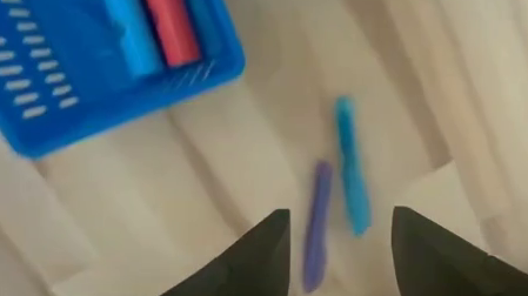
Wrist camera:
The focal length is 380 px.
**Question:** quick check: the blue basket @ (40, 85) left or right of the tool tip
**Answer:** Confirmed: left.

**Question:** What's the spacing between the jaw tips and the light blue marker @ (348, 168)? Answer in mm.
**Answer:** Close to 132 mm.

**Question:** How far should the end effector advance along its axis to be level with the purple marker @ (316, 227)? Answer in mm.
**Answer:** Looks like 123 mm.

**Question:** sideways offset the purple marker @ (316, 227) vs gripper
Answer in mm.
**Answer:** It's 4 mm to the left.

